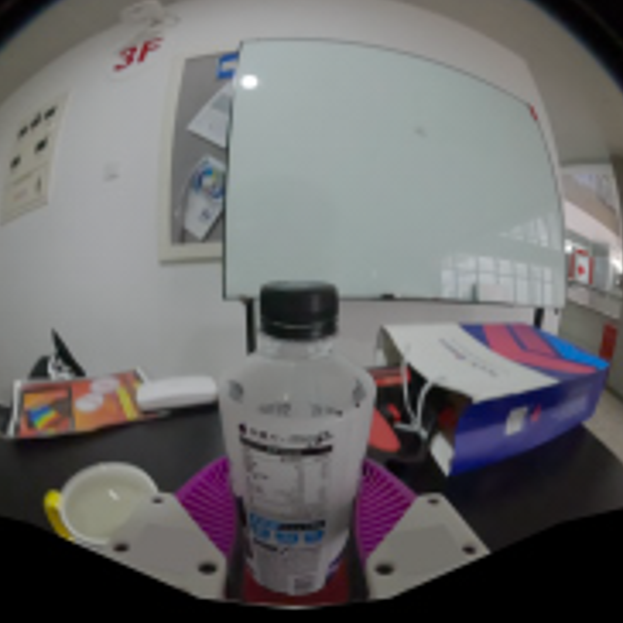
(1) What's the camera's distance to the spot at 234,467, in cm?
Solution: It's about 9.8 cm away.
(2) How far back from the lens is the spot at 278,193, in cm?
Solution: Somewhere near 71.3 cm.
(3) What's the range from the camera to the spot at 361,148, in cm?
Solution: Maybe 71.7 cm.
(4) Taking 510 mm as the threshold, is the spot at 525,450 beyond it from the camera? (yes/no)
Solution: no
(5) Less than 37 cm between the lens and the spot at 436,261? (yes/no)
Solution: no
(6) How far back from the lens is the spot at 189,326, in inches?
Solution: Roughly 46.6 in from the viewpoint.
